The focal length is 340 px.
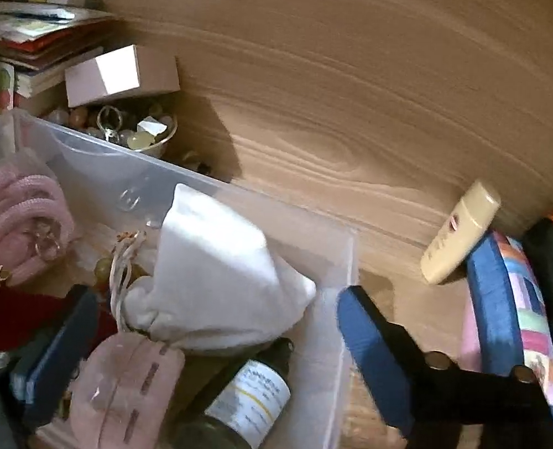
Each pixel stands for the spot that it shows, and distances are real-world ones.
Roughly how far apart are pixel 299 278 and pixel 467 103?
20.0 centimetres

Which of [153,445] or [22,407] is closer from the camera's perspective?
[22,407]

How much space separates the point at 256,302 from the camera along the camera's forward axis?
164mm

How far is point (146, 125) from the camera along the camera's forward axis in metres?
0.244

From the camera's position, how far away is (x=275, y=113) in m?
0.283

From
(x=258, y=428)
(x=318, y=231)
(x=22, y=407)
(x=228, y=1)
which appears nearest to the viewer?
(x=22, y=407)

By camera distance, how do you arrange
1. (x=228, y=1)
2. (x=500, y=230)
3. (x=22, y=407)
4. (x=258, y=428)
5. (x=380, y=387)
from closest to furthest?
(x=22, y=407), (x=380, y=387), (x=258, y=428), (x=228, y=1), (x=500, y=230)

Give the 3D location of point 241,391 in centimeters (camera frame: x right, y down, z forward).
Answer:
(-1.2, 7.3, 13.6)

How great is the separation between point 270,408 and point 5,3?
358 millimetres

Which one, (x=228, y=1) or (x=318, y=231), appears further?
(x=228, y=1)

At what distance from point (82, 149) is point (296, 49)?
178 mm

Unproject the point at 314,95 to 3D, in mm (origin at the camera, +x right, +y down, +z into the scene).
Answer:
(34, -105, 267)

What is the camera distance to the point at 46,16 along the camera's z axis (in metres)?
0.179

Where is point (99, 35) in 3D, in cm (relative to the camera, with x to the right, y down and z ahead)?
(-14.7, -16.3, 23.2)

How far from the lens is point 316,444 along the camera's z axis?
0.111m

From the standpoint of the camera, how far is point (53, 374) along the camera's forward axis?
0.069 metres

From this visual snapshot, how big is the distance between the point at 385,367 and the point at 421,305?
0.217 m

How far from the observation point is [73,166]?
0.689ft

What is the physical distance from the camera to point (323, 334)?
17.4 cm

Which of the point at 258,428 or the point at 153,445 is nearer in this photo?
the point at 153,445

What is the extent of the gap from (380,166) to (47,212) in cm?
26.8

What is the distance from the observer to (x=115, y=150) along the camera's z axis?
18.9 centimetres

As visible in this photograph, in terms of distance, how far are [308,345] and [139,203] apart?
14.8 centimetres
